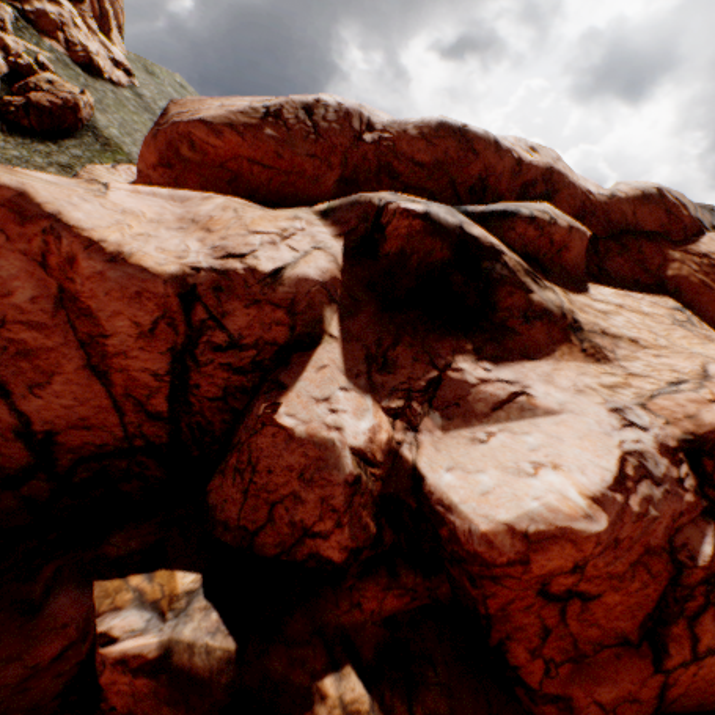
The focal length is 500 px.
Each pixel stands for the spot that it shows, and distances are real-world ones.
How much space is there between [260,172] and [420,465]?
16.7 metres

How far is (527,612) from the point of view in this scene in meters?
12.3

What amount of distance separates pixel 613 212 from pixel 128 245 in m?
23.4

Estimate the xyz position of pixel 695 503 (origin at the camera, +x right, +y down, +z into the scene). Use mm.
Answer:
(9009, 3882, 12971)

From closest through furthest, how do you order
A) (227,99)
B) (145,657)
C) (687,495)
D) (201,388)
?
(145,657)
(687,495)
(201,388)
(227,99)

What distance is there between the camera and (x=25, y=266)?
623 inches

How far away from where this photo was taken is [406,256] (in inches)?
763

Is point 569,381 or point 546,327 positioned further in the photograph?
point 546,327

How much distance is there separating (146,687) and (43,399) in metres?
9.64

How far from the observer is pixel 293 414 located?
14201 mm

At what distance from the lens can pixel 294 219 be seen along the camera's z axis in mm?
20499

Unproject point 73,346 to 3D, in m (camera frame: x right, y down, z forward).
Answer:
(-8.74, -0.34, 15.96)

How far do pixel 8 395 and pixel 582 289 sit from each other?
21815mm

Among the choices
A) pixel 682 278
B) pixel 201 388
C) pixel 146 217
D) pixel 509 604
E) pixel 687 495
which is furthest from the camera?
pixel 682 278

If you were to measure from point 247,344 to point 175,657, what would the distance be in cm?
869

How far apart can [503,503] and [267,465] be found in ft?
20.5

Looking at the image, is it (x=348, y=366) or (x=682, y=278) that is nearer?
(x=348, y=366)

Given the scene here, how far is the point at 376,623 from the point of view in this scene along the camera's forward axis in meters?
13.0

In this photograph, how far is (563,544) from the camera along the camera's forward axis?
36.9ft

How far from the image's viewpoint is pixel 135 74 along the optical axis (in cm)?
7833

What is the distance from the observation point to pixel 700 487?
13390 mm

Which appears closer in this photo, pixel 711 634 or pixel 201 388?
pixel 711 634

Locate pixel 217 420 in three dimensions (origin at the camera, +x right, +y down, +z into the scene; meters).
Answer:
(-4.47, 2.03, 16.45)
